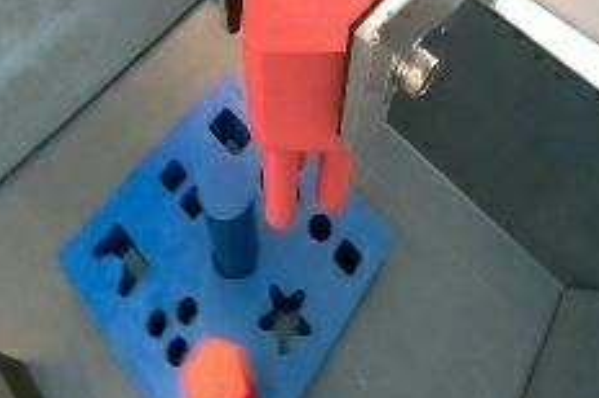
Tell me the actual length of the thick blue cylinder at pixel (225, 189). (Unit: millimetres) Roughly 99 millimetres at its longest.
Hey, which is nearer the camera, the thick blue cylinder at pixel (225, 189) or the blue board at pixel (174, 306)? The thick blue cylinder.
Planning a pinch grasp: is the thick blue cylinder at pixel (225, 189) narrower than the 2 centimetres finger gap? nope
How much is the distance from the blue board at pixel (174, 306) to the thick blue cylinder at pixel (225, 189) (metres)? Close to 0.12 metres.
